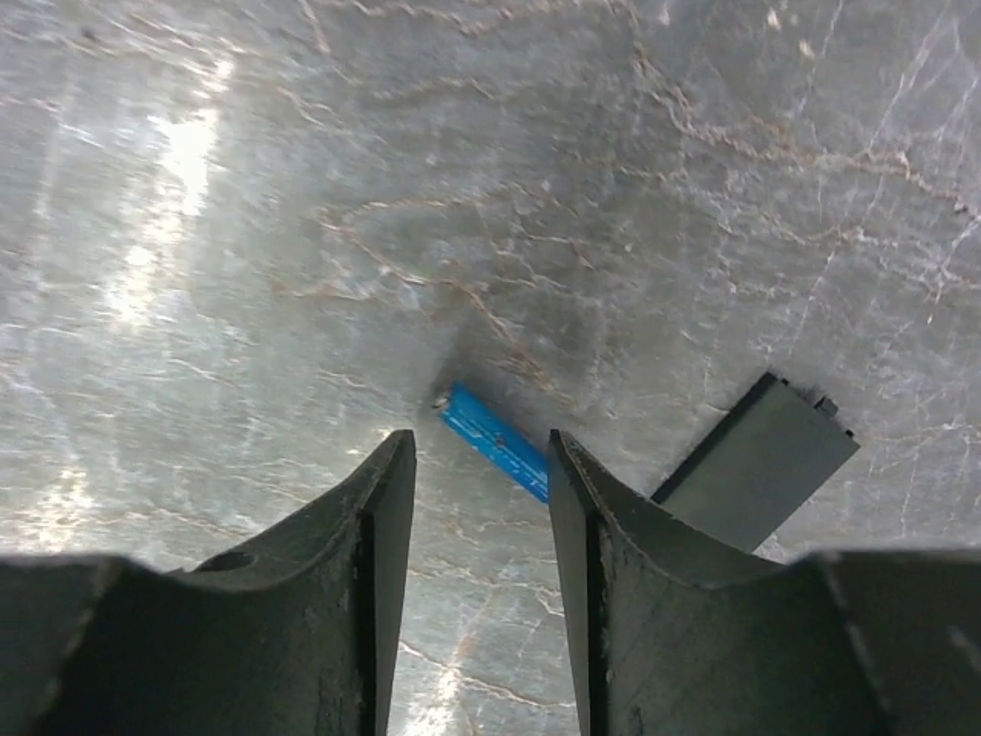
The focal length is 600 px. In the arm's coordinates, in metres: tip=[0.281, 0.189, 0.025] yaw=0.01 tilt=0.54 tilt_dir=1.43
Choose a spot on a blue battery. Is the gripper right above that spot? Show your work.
Blue battery: at (468, 417)
Going straight down, the gripper lands at: (476, 431)
Gap right in the image ~ -0.002 m
Gap up in the image ~ 0.003 m
Image right, in the arm's axes = (cos(yaw), sin(yaw)) = (cos(0.01), sin(0.01)) = (1.000, 0.010)
Image up, in the arm's axes = (-sin(yaw), cos(yaw)) = (-0.010, 1.000)
Move = gap right * image right + gap up * image up = -0.002 * (1.000, 0.010) + 0.003 * (-0.010, 1.000) = (-0.002, 0.003) m
Target = tip + move = (0.281, 0.189) + (-0.002, 0.003) = (0.279, 0.192) m
Distance to move = sqrt((-0.002)**2 + 0.003**2) = 0.004 m
Lined up (within 0.02 m)? 0.004 < 0.02, so yes
